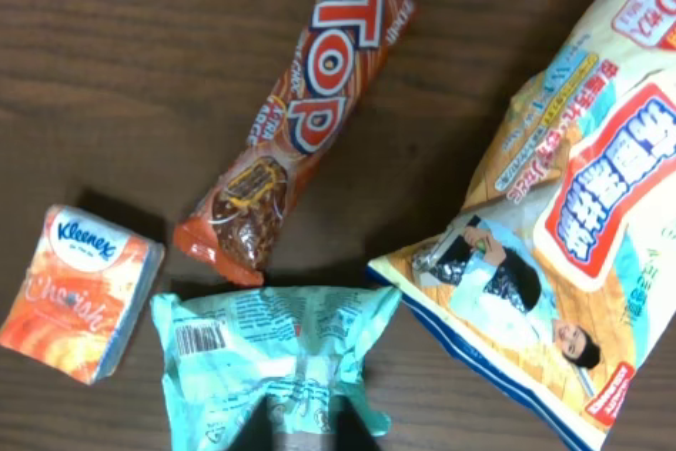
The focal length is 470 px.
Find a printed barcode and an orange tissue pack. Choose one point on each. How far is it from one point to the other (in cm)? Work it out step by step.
Printed barcode: at (201, 338), depth ≈ 21.4 cm
Orange tissue pack: at (79, 291), depth ≈ 21.3 cm
Offset in the image plane ≈ 6.1 cm
Depth offset = 21.4 - 21.3 = 0.1 cm
Distance = √(offset in the image plane² + depth offset²) = √(6.1² + 0.1²) = 6.1 cm
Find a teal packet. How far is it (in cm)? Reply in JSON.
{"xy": [254, 356], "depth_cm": 20.9}
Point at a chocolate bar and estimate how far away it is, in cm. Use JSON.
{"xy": [284, 157], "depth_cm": 21.9}
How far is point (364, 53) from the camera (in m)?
0.219
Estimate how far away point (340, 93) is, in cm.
22.0
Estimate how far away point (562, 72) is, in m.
0.197
